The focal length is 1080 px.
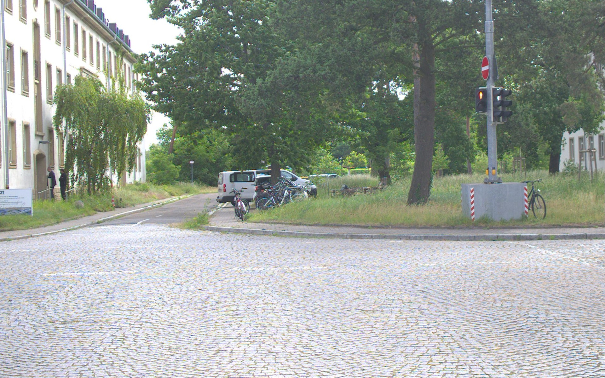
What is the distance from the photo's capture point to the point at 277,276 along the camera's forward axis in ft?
52.7

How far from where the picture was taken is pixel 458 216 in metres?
28.1

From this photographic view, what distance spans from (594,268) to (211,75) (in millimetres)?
34635

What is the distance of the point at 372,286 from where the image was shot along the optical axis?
14.3m

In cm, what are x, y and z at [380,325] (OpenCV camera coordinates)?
(79, 138, 1071)

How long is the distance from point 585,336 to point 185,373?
3.81 metres

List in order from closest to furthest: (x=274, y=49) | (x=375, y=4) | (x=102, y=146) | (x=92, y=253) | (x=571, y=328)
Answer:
(x=571, y=328)
(x=92, y=253)
(x=375, y=4)
(x=274, y=49)
(x=102, y=146)

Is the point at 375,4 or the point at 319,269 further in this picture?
the point at 375,4

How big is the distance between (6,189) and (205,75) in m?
10.5

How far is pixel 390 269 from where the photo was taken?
16.7 meters

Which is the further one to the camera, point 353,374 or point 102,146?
point 102,146

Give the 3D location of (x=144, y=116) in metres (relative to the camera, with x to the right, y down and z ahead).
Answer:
(-8.19, -3.60, 56.80)

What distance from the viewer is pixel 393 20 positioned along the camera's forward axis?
108 ft

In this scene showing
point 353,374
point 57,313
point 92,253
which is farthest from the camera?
point 92,253

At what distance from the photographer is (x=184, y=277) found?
16098mm

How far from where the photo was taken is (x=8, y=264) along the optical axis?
19274 millimetres

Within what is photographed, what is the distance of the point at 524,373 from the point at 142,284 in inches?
321

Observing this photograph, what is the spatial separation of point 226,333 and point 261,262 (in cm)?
804

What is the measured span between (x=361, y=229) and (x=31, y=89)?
27.5 m

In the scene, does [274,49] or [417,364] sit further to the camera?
[274,49]

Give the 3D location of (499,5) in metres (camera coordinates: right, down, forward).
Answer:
(5.01, -4.50, 27.16)

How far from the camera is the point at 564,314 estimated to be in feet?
37.2

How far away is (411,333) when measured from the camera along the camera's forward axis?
10.2 metres
